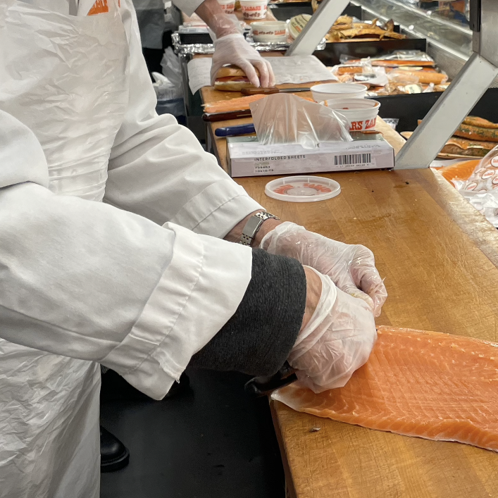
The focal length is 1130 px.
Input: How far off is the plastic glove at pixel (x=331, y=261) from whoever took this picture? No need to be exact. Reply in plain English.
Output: I'd estimate 114 cm.
